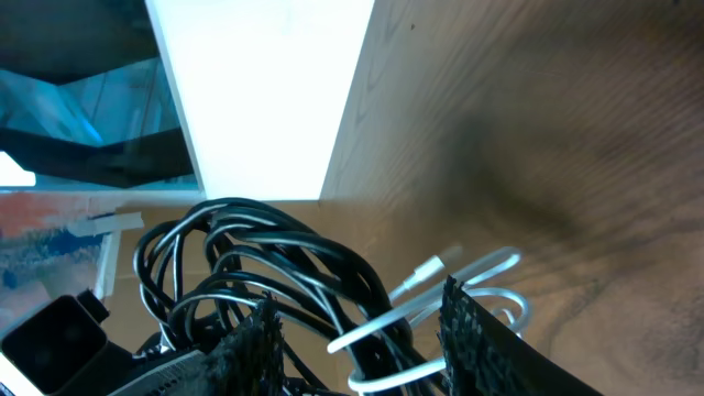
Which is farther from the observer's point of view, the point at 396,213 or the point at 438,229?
the point at 396,213

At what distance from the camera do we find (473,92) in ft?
1.051

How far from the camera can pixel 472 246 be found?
0.324 meters

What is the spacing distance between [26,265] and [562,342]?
1155 millimetres

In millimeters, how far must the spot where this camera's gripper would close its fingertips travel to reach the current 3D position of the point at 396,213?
409

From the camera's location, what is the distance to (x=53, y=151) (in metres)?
0.963

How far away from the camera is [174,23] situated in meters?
0.602

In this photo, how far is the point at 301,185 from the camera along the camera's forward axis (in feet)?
3.483

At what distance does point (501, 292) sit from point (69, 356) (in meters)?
0.288

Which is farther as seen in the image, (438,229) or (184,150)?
(184,150)

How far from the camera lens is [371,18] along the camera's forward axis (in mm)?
600

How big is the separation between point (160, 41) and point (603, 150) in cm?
68.7

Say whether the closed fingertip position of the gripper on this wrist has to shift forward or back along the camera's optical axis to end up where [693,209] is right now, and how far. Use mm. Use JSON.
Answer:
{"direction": "forward", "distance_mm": 65}

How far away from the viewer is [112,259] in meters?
0.946

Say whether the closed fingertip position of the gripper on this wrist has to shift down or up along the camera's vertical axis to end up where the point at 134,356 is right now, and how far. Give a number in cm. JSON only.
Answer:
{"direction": "down", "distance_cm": 6.4}

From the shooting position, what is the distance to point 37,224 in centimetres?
93.9

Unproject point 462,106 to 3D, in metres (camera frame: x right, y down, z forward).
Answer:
(0.108, -0.086, 0.338)

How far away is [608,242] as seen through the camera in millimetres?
198

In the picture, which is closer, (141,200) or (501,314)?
(501,314)

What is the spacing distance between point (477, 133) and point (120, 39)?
0.733 metres

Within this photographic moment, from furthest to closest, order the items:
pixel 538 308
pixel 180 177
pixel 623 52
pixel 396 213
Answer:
pixel 180 177
pixel 396 213
pixel 538 308
pixel 623 52

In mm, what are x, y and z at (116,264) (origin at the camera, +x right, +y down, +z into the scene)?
(-619, 181, 942)

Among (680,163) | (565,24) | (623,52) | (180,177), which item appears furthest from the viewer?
(180,177)

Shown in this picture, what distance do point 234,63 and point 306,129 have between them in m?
0.228

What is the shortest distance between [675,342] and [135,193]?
3.871 feet

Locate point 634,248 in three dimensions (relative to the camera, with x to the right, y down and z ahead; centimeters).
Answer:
(14.9, 2.7, 18.5)

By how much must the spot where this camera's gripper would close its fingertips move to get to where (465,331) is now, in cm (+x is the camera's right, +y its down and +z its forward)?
(2.9, -0.2, -0.8)
